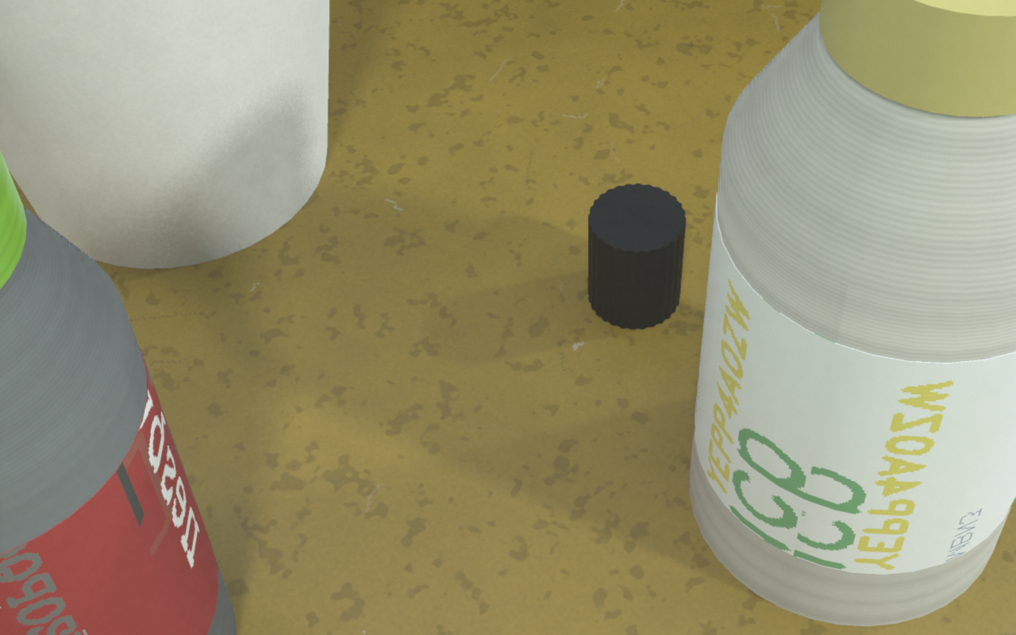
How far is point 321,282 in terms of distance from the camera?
26.4cm

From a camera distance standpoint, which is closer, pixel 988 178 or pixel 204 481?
pixel 988 178

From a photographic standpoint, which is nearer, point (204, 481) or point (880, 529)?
point (880, 529)

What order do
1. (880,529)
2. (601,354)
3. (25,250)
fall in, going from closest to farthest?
1. (25,250)
2. (880,529)
3. (601,354)

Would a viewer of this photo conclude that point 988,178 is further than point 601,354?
No

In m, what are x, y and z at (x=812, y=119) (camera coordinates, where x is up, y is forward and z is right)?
(0.022, 0.161, 0.034)

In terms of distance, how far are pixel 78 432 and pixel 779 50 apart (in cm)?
19.3

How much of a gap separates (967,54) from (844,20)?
14 millimetres

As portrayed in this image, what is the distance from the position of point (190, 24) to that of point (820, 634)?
0.437 feet

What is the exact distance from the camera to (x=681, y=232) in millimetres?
241

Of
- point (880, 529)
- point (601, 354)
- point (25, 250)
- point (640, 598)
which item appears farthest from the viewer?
point (601, 354)

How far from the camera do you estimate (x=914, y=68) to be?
149 mm

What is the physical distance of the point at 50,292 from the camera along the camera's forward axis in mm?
153

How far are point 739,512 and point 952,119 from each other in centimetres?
7.5

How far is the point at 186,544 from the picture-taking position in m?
0.19

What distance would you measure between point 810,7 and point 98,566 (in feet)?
0.68

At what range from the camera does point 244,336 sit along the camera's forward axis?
256 millimetres

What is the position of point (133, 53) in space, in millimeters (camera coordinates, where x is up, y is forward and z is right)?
(41, 221, -58)

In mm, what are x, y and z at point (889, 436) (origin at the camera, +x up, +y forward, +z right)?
(-15, 178, 47)

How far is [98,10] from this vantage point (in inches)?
8.37

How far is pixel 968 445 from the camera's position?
7.10 inches

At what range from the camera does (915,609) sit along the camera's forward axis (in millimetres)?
212
